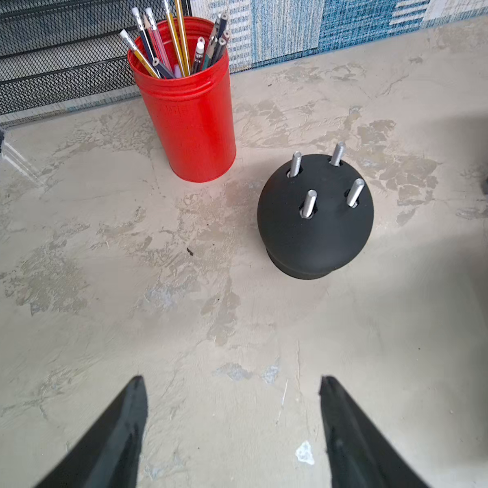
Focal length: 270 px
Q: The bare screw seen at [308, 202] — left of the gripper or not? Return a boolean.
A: false
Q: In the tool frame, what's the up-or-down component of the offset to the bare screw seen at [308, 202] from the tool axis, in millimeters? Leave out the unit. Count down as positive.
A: -11
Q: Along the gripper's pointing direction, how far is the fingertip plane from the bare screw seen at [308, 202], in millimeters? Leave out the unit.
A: 150
